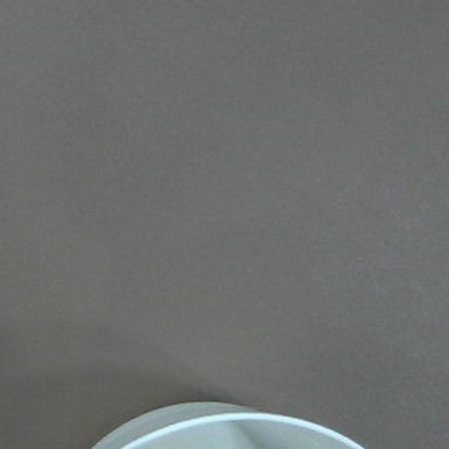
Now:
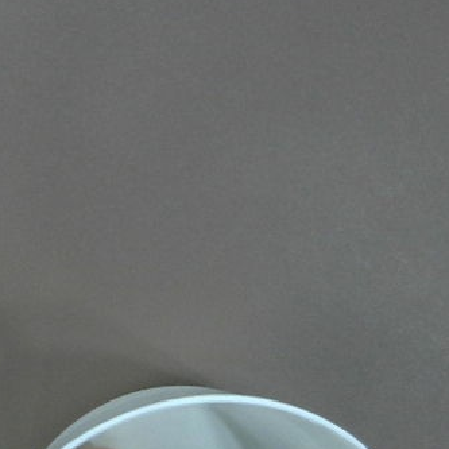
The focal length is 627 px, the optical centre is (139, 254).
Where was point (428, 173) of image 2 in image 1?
[443, 207]
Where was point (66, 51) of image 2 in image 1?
[111, 91]
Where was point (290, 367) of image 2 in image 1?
[310, 386]
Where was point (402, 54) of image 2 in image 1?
[422, 96]
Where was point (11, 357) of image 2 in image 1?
[53, 372]
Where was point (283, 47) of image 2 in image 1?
[311, 89]
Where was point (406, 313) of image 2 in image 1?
[420, 338]
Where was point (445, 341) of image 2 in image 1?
out of view
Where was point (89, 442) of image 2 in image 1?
out of view
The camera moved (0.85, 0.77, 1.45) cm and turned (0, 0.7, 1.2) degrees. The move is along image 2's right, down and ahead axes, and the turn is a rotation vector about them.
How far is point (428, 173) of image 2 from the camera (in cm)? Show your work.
Same point in image 1: (443, 207)
Lens distortion: small
Corrected for the turn = (443, 207) rotated by (0, -0.7, -1.2) degrees = (433, 201)
Shift in y = 201 - 173 = 28 px
Pixels from centre = 201 - 254 = -53 px
Depth = (focal length * move down - pixels from centre * move ahead) / shift = (627 * 0.77 - (-53) * 1.45) / 28 = (482.79 - (-76.85)) / 28 = 559.64 / 28 = 20.0 cm
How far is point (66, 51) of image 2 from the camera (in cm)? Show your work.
Same point in image 1: (111, 91)
Lens distortion: small
Corrected for the turn = (111, 91) rotated by (0, -0.7, -1.2) degrees = (100, 92)
Shift in y = 92 - 51 = 41 px
Pixels from centre = 92 - 254 = -162 px
Depth = (focal length * move down - pixels from centre * move ahead) / shift = (627 * 0.77 - (-162) * 1.45) / 41 = (482.79 - (-234.9)) / 41 = 717.69 / 41 = 17.5 cm
